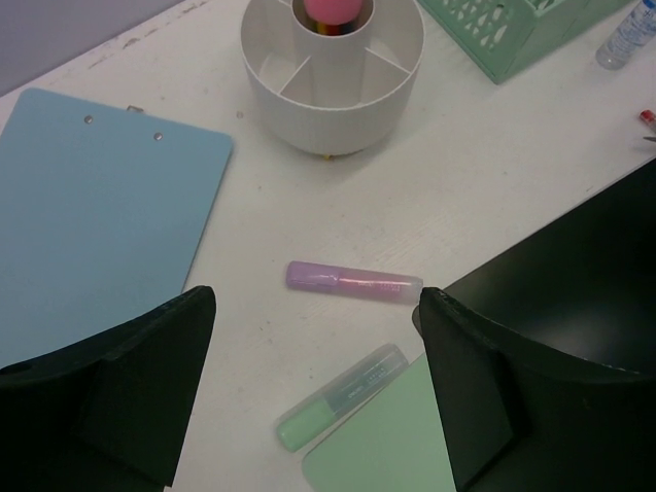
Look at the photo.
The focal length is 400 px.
(1) 60 centimetres: is the spot at (385,345) farther than that from the camera? True or false?
Solution: False.
(2) Estimate depth: the purple highlighter at (354,282). Round it. Don't use digits.
Solution: Thirty-five centimetres.
(3) Distance of the green highlighter at (339,395) from the lens? Round it. Don't use digits.
Solution: Thirty-two centimetres.
